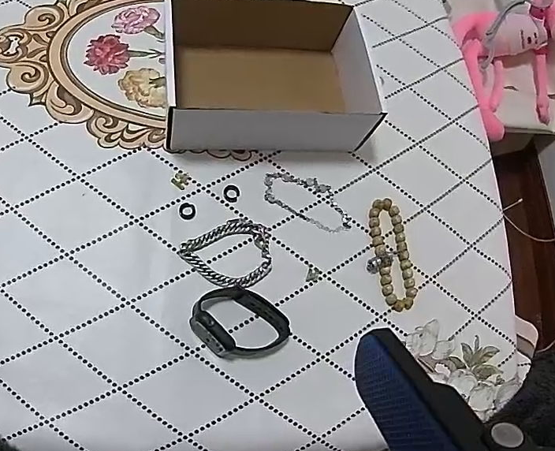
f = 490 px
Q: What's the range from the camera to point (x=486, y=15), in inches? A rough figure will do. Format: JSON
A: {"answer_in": 35}
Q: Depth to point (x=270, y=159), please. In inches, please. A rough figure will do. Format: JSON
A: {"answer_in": 17}
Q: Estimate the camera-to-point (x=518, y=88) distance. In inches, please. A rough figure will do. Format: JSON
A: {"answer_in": 35}
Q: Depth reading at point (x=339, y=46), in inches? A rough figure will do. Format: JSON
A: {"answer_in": 18}
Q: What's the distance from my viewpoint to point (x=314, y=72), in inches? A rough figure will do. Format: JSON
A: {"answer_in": 18}
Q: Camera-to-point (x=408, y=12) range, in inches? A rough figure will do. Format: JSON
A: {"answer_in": 21}
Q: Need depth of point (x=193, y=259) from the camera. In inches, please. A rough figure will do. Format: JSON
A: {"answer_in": 15}
